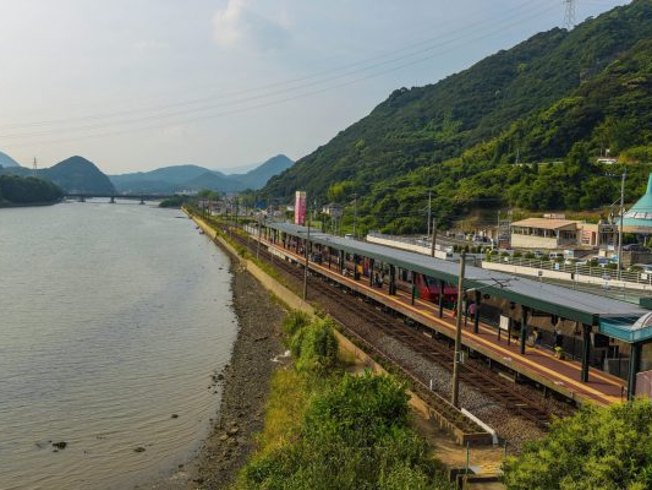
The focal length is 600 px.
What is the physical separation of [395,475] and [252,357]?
22.0m

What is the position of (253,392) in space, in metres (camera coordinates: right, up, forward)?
(-3.28, -6.69, 27.39)

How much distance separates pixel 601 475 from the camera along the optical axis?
9712mm

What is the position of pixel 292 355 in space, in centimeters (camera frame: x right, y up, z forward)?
(-171, -573, 3127)

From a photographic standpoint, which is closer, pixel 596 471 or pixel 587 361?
pixel 596 471

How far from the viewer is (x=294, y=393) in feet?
79.0

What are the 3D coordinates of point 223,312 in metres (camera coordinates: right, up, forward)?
(-8.13, -5.38, 47.74)

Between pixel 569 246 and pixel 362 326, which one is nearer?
pixel 362 326

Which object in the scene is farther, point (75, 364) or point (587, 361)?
point (75, 364)

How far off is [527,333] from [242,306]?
28.7 m

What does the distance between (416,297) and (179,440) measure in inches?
791

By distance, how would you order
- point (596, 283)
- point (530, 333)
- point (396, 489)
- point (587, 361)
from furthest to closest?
point (596, 283), point (530, 333), point (587, 361), point (396, 489)

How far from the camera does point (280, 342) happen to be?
119 feet

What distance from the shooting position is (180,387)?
1133 inches

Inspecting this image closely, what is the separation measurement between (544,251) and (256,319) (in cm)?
3134

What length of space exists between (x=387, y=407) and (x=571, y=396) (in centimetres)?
611

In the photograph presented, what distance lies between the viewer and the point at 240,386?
2846cm

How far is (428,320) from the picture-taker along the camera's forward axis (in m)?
30.7

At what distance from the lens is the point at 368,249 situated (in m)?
44.7

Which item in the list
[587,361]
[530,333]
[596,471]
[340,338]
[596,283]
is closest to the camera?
[596,471]

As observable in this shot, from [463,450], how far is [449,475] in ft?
8.73

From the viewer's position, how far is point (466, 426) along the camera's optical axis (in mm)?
17475

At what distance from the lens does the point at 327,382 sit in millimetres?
22032
